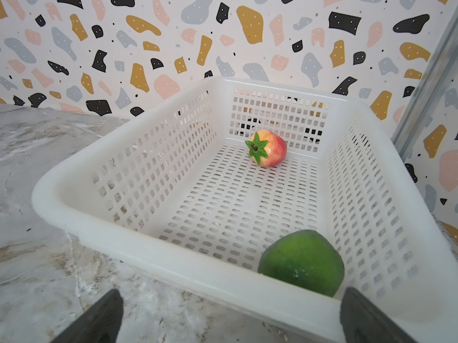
If the red fruit at (x=267, y=146) were slid right in the camera's view with the gripper held still, would the two get closer?

no

If a radar at the camera scanned the scene, which of the green fruit at (x=300, y=260) or the red fruit at (x=267, y=146) would give the longer echo delay?

the red fruit

Would the red fruit at (x=267, y=146) need a longer hook than the green fruit at (x=300, y=260) to pull it in to the camera?

yes

